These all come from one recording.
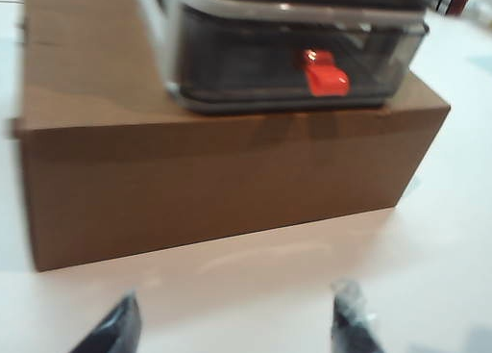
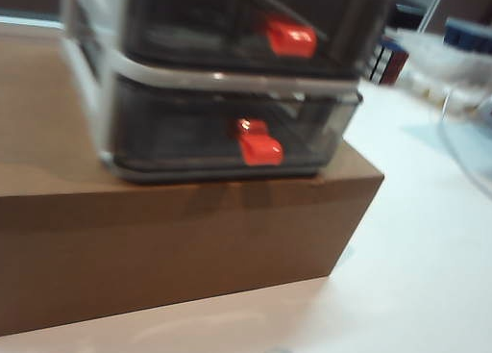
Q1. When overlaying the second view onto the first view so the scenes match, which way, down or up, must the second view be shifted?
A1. up

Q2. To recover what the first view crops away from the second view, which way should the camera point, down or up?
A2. up

